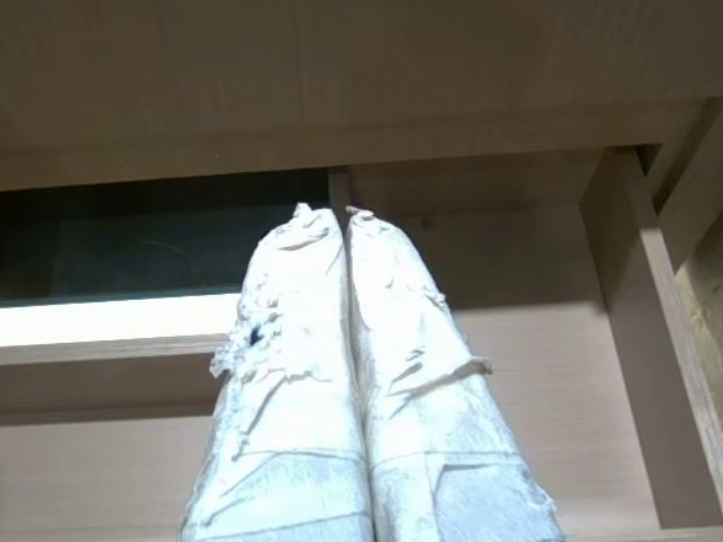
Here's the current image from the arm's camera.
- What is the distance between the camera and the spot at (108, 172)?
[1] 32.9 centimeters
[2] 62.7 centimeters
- 2
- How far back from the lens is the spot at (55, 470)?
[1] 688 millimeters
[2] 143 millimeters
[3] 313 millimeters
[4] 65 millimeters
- 1
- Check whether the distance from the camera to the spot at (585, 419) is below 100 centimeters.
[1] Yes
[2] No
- 1
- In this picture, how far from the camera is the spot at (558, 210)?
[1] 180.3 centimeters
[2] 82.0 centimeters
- 2
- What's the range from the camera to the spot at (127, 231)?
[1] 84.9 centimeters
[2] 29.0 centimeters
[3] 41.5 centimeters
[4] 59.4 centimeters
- 1
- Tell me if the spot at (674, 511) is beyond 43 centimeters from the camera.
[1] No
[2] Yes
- 2
